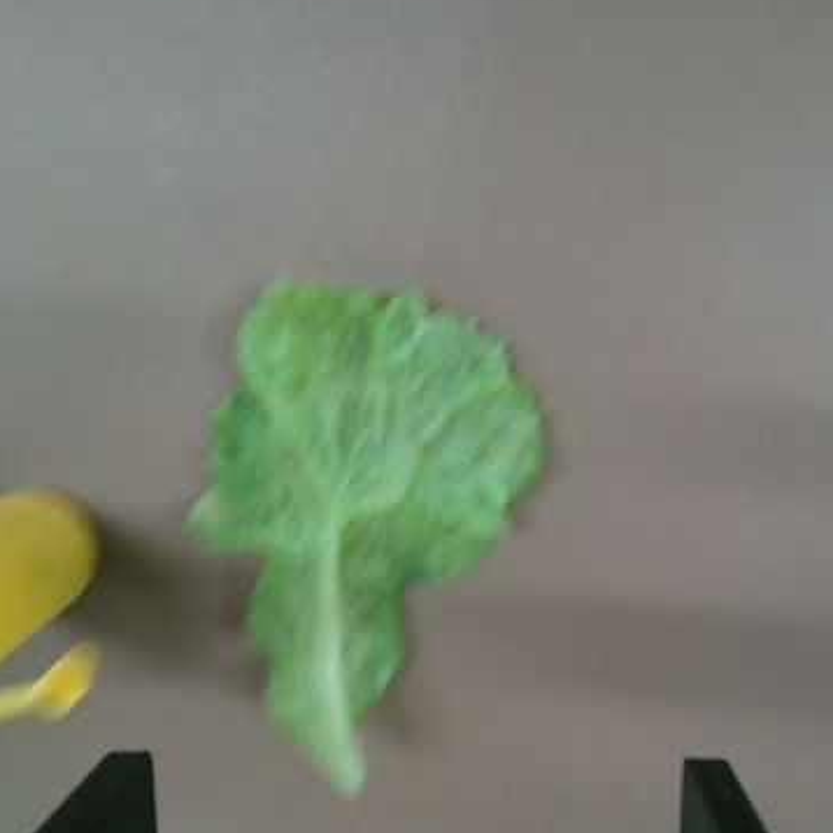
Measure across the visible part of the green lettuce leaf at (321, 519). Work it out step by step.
Physical size: about 13.6 cm
Endpoints: (252, 641), (441, 312)
Apparent size = sqrt((441 - 252)^2 + (641 - 312)^2) = 379 px
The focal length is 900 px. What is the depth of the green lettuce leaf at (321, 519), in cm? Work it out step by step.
Distance = focal length * physical size / apparent size = 900 * 13.6 / 379 = 32.3 cm
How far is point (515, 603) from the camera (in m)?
0.337
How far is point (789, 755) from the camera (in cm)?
34.6
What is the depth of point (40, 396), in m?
0.327
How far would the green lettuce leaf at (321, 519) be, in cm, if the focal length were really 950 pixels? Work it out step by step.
Distance = focal length * physical size / apparent size = 950 * 13.6 / 379 = 34.1 cm
